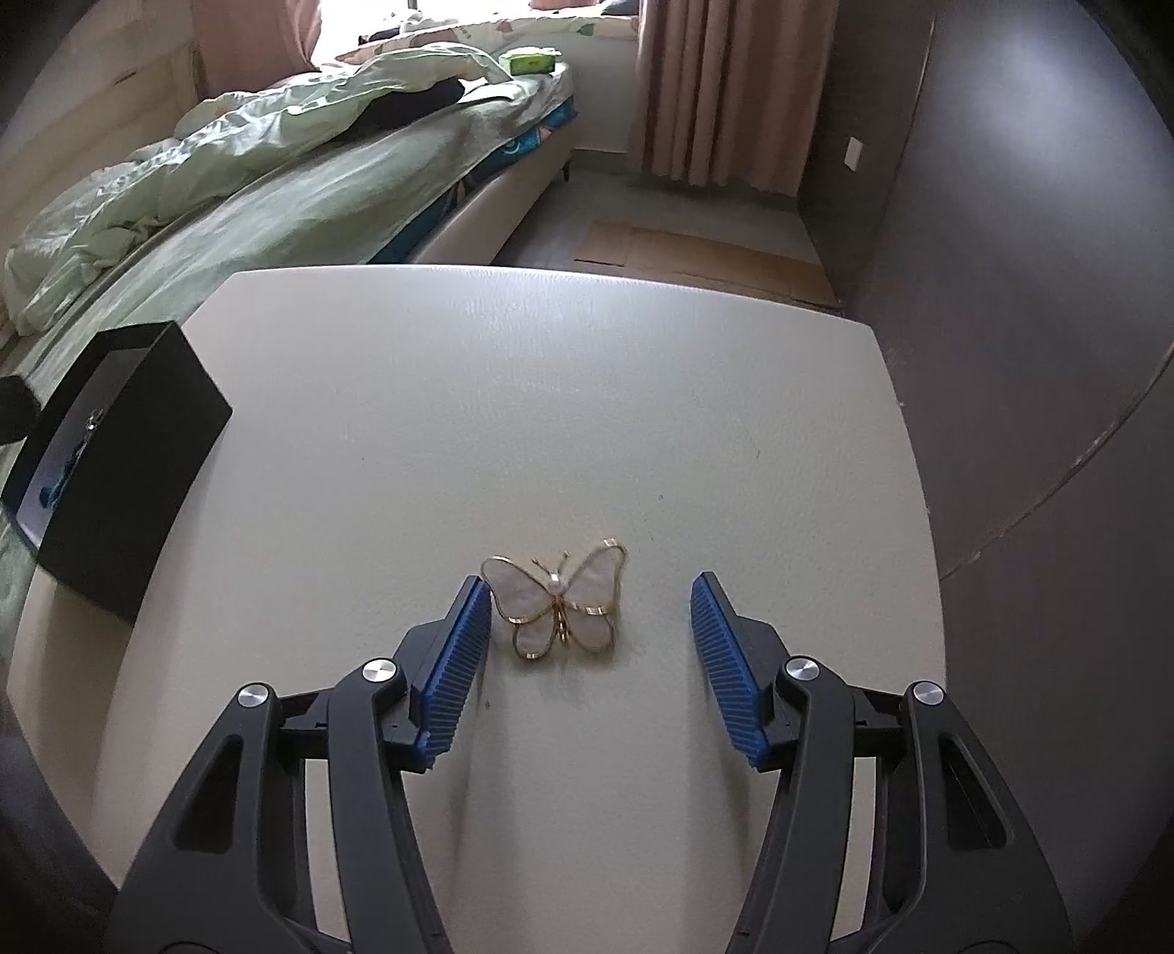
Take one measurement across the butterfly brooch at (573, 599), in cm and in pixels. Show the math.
Actual size ≈ 3.4 cm
Edge pixels: (498, 611), (618, 593)
Size in pixels = √((618 − 498)² + (611 − 593)²) = 121 px
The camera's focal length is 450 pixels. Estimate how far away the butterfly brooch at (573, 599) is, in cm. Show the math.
Depth = focal length × actual size / size in pixels = 450 × 3.4 / 121 = 12.6 cm
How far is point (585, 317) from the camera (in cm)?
19.6
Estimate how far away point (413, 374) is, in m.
0.177
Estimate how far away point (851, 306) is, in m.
0.905
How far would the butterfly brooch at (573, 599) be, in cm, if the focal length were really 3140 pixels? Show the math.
Depth = focal length × actual size / size in pixels = 3140 × 3.4 / 121 = 88.2 cm
